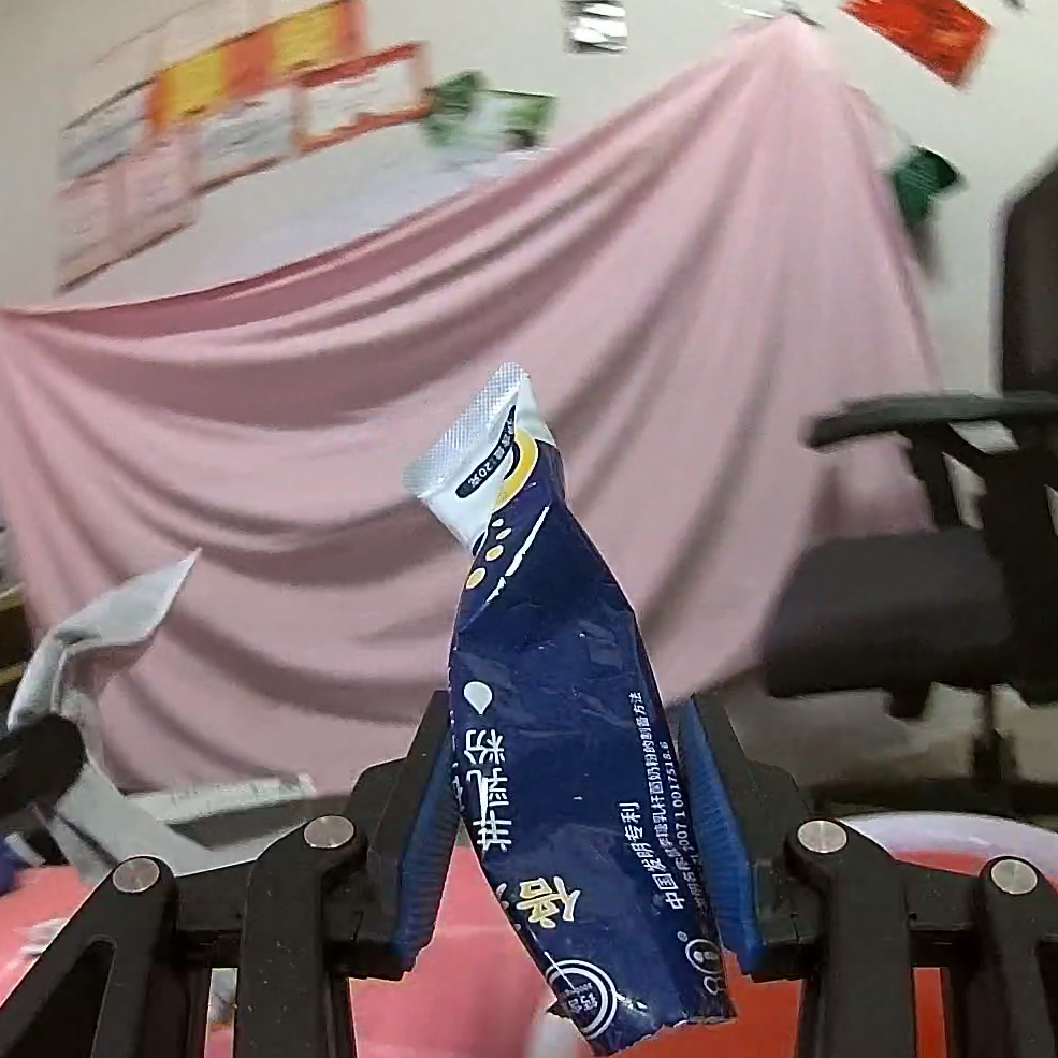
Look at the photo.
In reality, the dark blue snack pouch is 4 cm wide.
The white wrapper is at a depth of 14 cm.
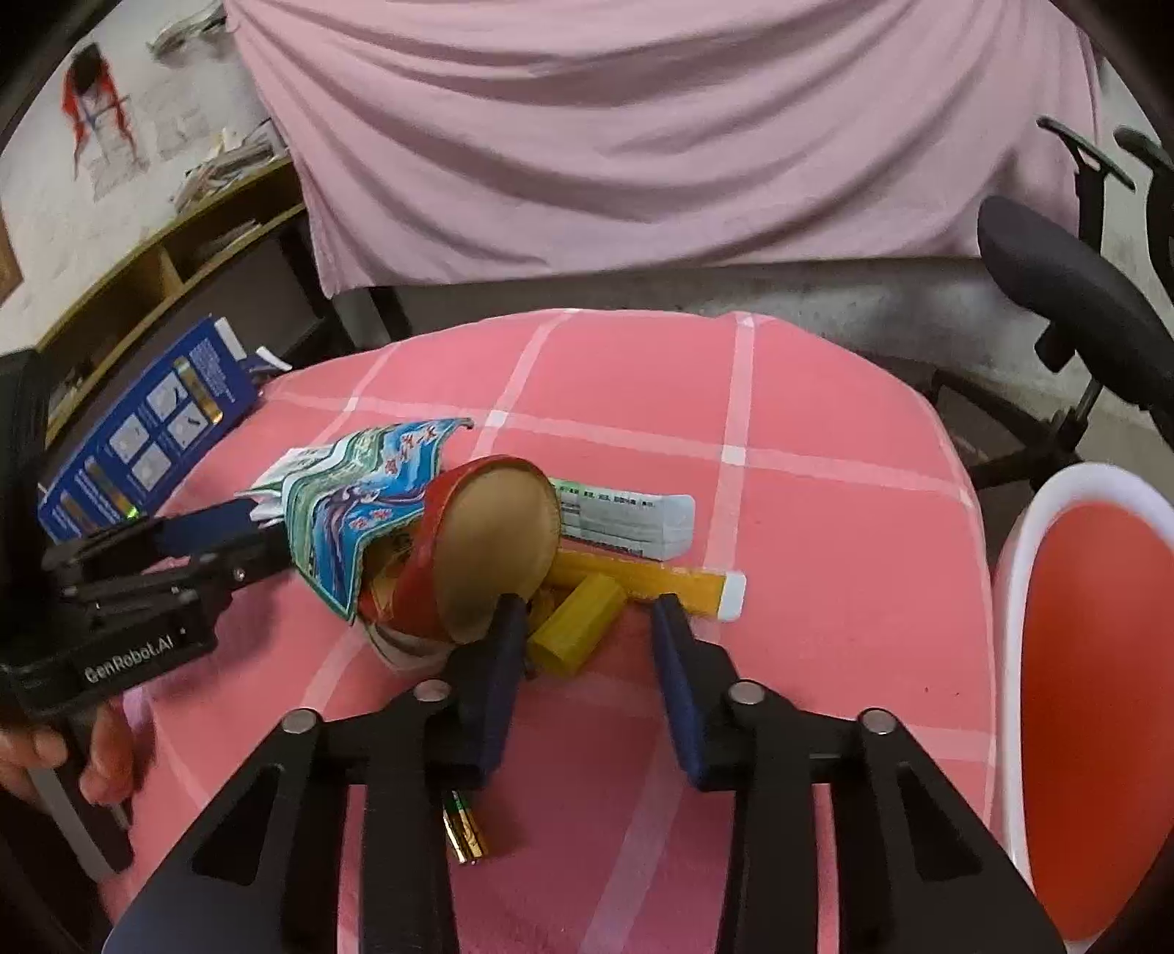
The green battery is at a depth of 8 cm.
